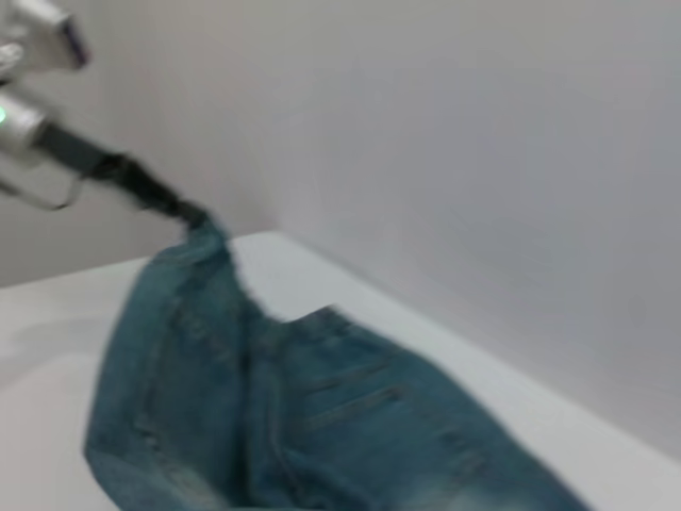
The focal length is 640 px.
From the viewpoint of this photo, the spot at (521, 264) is 0.516 m away.
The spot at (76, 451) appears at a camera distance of 0.496 m.
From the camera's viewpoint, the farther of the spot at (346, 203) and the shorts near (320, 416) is the spot at (346, 203).
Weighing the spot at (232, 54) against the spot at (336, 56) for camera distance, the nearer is the spot at (336, 56).
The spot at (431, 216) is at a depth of 0.594 m.
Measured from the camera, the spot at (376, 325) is 0.644 m away.
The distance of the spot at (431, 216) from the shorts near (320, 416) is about 0.212 m.
